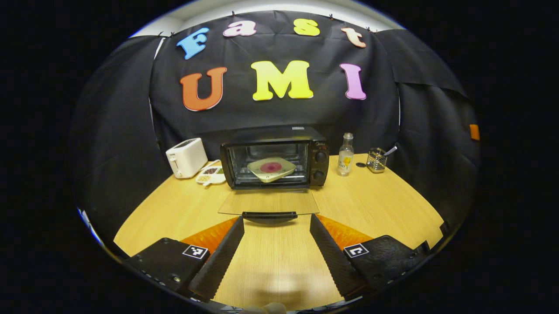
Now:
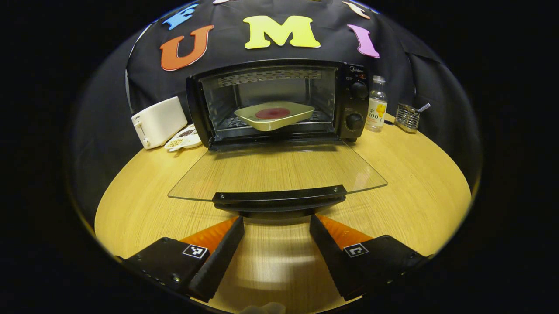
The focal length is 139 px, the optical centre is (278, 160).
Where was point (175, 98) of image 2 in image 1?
[199, 140]
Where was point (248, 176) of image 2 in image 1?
[255, 206]
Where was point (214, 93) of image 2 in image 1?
[235, 153]
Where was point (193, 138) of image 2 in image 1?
[217, 176]
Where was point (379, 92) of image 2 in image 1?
[346, 147]
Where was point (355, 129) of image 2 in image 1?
[319, 180]
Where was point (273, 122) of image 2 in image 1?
[270, 178]
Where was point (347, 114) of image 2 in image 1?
[313, 172]
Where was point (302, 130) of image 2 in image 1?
[287, 180]
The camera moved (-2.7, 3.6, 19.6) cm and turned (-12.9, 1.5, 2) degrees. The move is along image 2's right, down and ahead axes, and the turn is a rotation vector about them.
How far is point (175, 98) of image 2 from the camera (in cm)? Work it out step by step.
In image 1: (199, 140)
Lens distortion: too large to triangulate
Estimated depth ≈ 38.7 cm
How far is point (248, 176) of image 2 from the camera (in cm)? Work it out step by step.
In image 1: (255, 206)
Lens distortion: too large to triangulate
Estimated depth ≈ 21.0 cm
